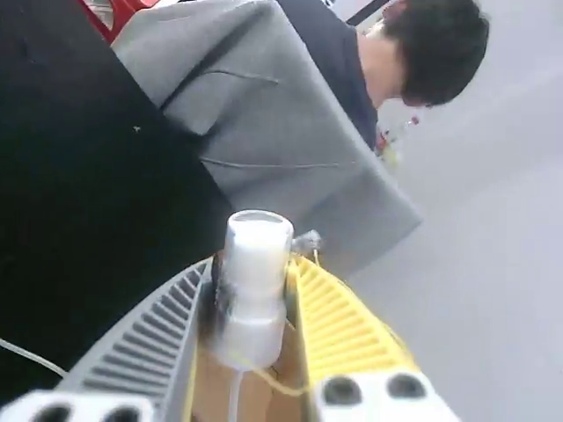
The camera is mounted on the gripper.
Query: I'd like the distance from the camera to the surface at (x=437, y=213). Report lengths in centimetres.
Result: 153.5 centimetres
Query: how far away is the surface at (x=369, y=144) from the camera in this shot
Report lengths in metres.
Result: 0.689 metres
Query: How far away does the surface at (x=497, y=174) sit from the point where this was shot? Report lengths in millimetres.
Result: 1458 millimetres
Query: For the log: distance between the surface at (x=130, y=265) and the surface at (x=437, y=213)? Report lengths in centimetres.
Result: 140.3 centimetres
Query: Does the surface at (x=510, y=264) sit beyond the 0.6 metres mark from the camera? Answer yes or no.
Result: Yes
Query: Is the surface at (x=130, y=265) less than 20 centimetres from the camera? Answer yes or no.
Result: No
